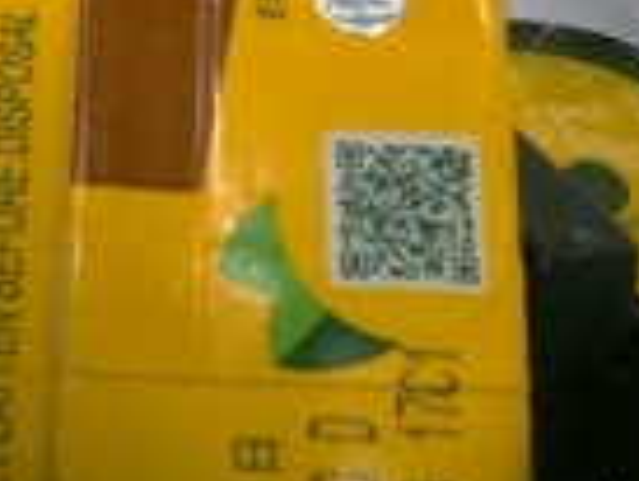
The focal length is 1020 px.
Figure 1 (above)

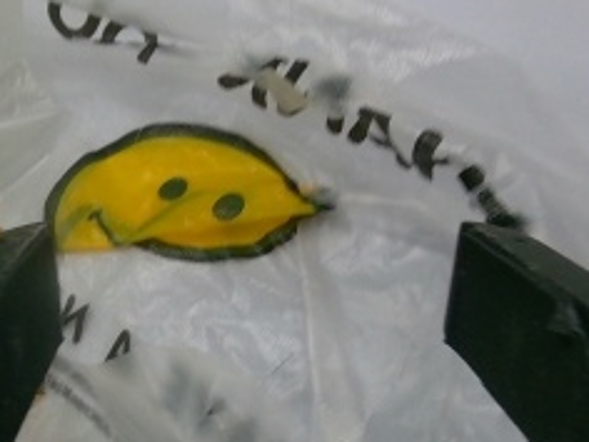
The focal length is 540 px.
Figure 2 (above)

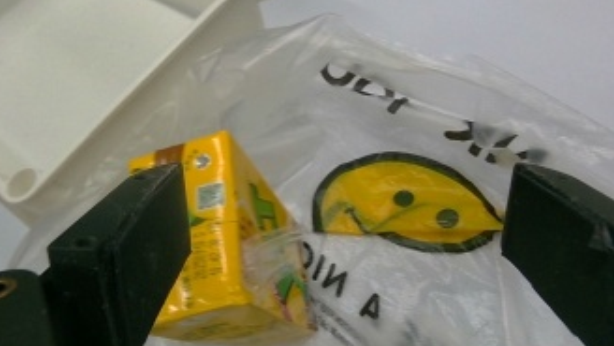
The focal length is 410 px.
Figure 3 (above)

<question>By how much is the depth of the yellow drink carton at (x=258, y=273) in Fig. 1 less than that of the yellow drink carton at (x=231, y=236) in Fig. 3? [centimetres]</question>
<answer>5.8</answer>
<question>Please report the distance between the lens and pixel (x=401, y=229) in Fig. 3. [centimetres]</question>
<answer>22.4</answer>
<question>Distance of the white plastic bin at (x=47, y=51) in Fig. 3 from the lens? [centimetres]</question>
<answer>36.2</answer>
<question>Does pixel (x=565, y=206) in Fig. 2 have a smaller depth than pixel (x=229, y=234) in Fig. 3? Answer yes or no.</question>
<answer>No</answer>
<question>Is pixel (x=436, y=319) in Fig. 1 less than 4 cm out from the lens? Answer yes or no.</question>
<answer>No</answer>
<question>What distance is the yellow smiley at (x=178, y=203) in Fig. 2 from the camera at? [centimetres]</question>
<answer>19.9</answer>
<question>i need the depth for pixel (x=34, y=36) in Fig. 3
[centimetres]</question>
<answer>37.5</answer>
